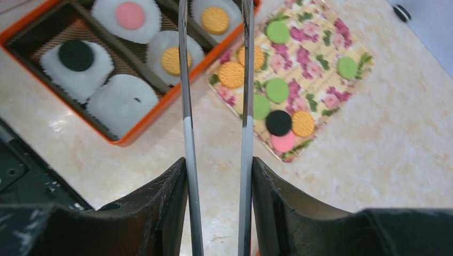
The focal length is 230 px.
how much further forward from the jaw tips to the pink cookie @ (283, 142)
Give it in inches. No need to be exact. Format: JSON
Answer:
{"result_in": 6}
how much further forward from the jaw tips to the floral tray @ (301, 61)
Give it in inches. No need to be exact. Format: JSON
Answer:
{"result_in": 12}
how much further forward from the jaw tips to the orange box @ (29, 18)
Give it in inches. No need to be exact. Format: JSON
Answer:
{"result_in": 9}
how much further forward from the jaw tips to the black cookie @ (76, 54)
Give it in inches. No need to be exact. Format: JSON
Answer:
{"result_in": 9}
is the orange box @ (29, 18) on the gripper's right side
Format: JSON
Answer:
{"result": false}
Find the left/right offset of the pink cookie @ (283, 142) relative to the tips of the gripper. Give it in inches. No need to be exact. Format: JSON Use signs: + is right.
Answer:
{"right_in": 4}
